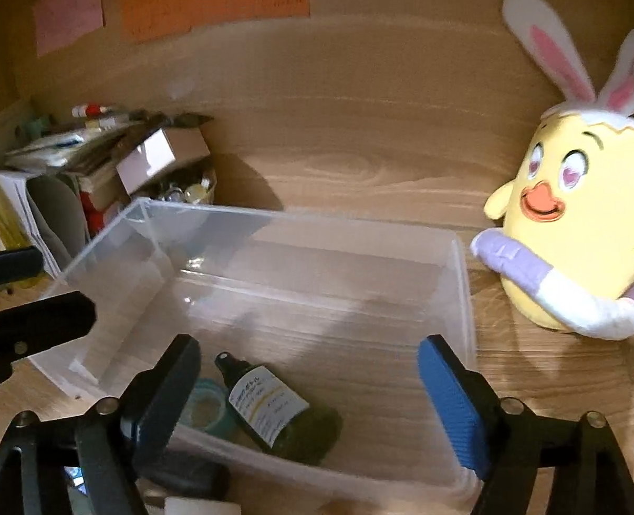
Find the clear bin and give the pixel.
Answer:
(261, 270)

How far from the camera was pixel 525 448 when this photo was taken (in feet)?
0.178

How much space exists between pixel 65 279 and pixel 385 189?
11.72 inches

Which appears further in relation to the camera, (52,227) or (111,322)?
(52,227)

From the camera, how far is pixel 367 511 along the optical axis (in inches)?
5.42

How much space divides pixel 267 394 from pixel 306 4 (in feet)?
0.976

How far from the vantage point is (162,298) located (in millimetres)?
266

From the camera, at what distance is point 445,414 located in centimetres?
8.7

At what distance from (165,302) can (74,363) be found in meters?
0.101

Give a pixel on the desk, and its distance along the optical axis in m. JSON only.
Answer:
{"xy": [366, 170], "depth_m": 0.315}

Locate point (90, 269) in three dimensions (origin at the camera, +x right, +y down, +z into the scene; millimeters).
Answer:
(-167, 9, 198)

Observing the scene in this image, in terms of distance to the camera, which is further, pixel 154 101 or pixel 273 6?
pixel 154 101

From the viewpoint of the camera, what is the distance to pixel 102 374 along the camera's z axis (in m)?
0.200

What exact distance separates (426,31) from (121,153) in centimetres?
29.2

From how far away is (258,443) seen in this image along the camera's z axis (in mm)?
143

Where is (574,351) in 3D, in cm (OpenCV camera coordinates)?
(21.7, 7.9, 20.1)

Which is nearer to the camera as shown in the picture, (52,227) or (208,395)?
(208,395)

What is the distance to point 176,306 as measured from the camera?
25.9 centimetres

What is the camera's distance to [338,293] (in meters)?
0.259
